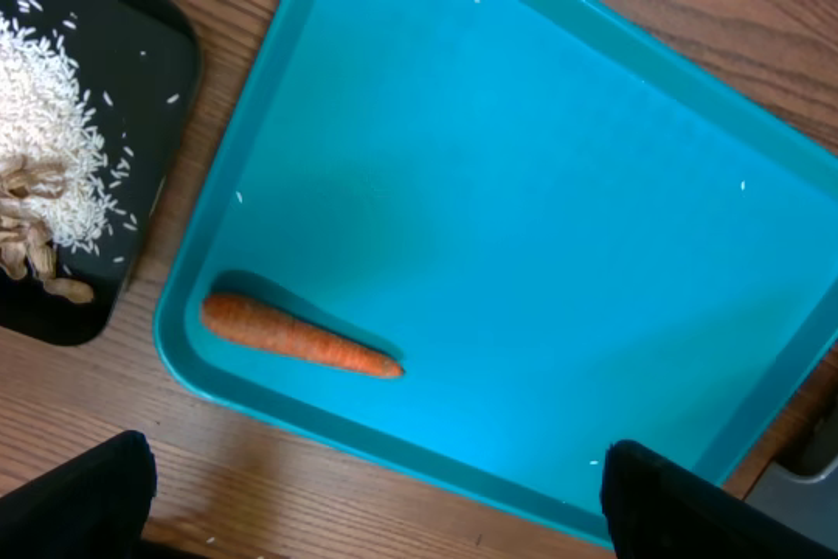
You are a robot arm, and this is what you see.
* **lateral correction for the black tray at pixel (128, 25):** 13.0 cm left
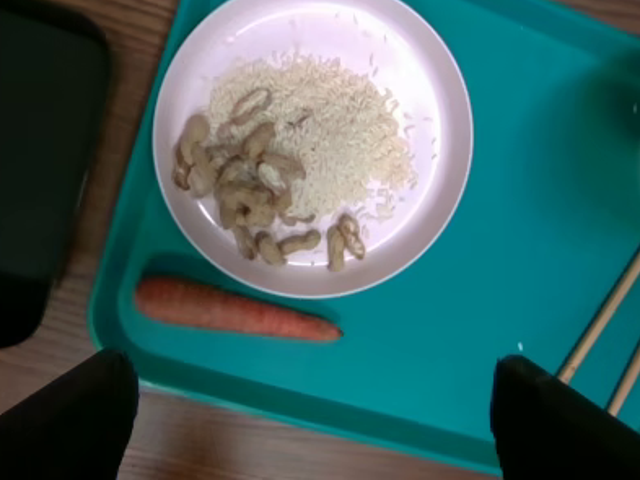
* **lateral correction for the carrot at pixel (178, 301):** 7.9 cm left
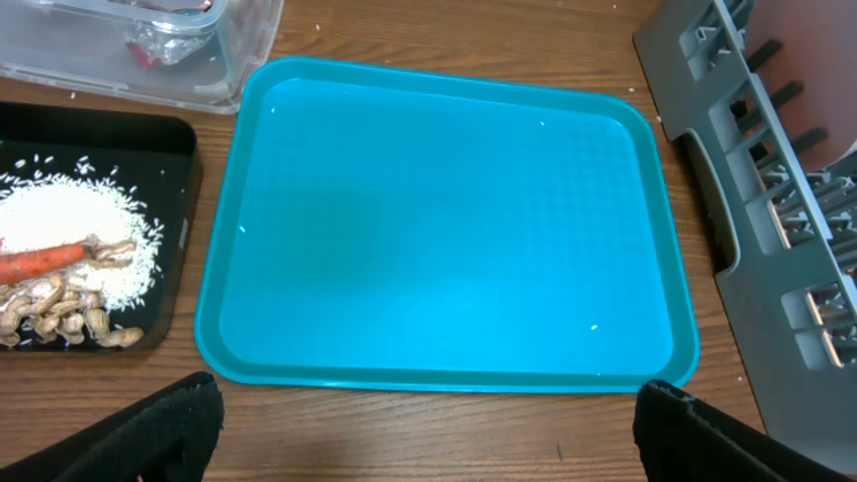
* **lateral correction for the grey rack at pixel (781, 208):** 29.7 cm right
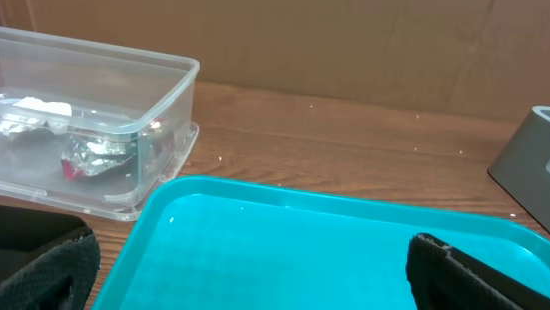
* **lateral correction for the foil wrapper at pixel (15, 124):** 20.1 cm left
